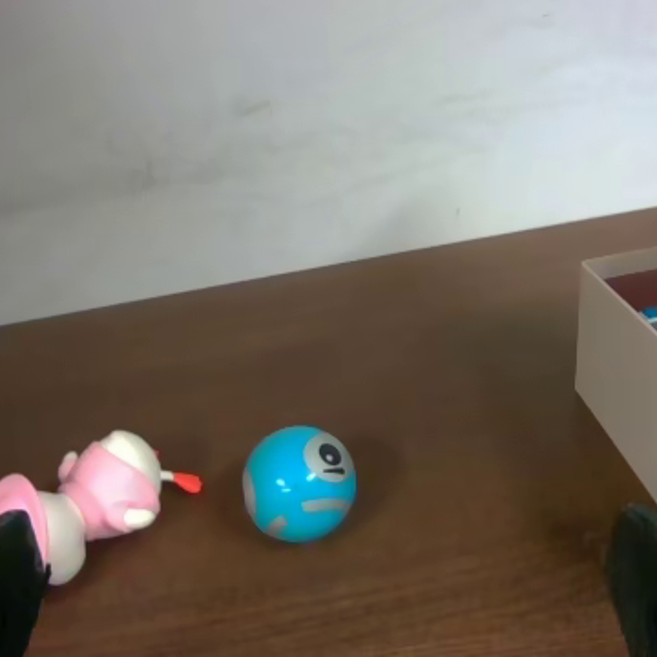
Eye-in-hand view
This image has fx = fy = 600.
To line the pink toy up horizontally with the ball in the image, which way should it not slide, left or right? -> Left.
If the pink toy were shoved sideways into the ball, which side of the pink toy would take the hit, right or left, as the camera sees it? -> Right.
